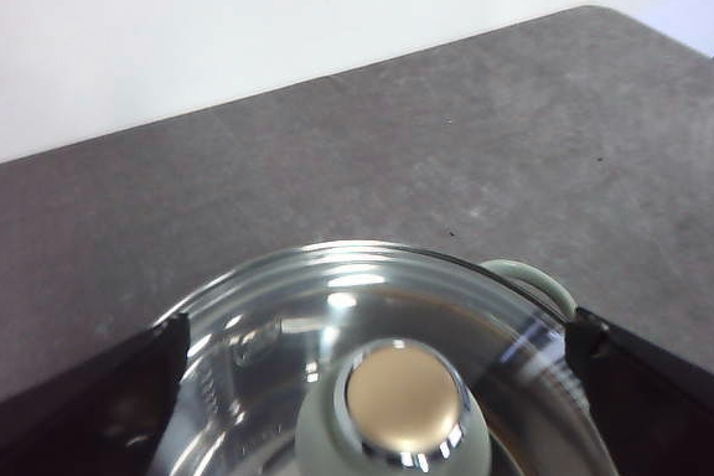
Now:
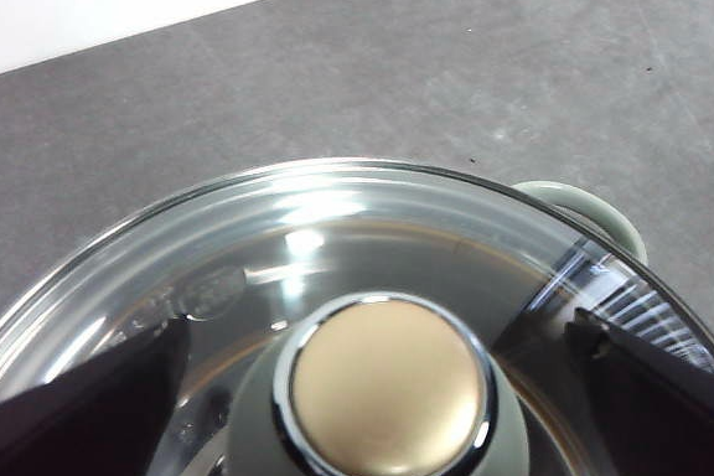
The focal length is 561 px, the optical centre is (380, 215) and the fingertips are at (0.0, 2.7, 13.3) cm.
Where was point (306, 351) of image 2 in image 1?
[354, 375]
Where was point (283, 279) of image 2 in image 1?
[312, 331]
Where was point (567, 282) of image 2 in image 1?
[528, 343]
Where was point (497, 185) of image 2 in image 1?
[470, 264]
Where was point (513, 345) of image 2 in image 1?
[489, 391]
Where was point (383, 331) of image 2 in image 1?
[401, 363]
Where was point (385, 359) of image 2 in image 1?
[402, 380]
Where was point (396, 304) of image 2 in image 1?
[407, 347]
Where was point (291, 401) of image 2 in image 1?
[346, 405]
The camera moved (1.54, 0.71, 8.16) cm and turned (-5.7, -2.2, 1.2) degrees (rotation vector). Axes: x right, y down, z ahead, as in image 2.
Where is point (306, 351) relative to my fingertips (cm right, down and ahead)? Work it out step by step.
Match in image 1: (354, 375)
Lens distortion: small
Without the rotation = (354, 375) rotated by (5.7, 2.2, -1.2) degrees = (379, 316)
Disparity in x = 379 - 306 = 73 px
Pixels from centre = 379 - 380 = -1 px
Depth = (focal length * move right - pixels from centre * move ahead) / disparity = (561 * 1.54 - (-1) * 8.16) / 73 = (863.94 - (-8.16)) / 73 = 872.1 / 73 = 11.9 cm
Right of the camera = (x - centre x) * depth / focal length = (306 - 380) * 11.9 / 561 = -1.6 cm
Down from the camera = (y - centre y) * depth / focal length = (351 - 215) * 11.9 / 561 = 2.9 cm
Offset = (right, down, depth) - fingertips = (-1.6, 2.9, 11.9) - (0.0, 2.7, 13.3) = (-1.6, 0.2, -1.4) cm
Is that point where the fingertips would close? yes
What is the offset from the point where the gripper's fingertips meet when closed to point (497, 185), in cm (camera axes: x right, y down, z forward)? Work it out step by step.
Match in image 1: (470, 264)
Lens distortion: small
Without the rotation = (470, 264) rotated by (5.7, 2.2, -1.2) degrees = (492, 206)
Disparity in y = 206 - 185 = 21 px
Pixels from centre = 206 - 215 = -9 px
Depth = (focal length * move down - pixels from centre * move ahead) / disparity = (561 * 0.71 - (-9) * 8.16) / 21 = (398.31 - (-73.44)) / 21 = 471.75 / 21 = 22.5 cm
Right of the camera = (x - centre x) * depth / focal length = (497 - 380) * 22.5 / 561 = 4.7 cm
Down from the camera = (y - centre y) * depth / focal length = (185 - 215) * 22.5 / 561 = -1.2 cm
Offset = (right, down, depth) - fingertips = (4.7, -1.2, 22.5) - (0.0, 2.7, 13.3) = (4.7, -3.9, 9.2) cm
Is that point where the fingertips would close? no
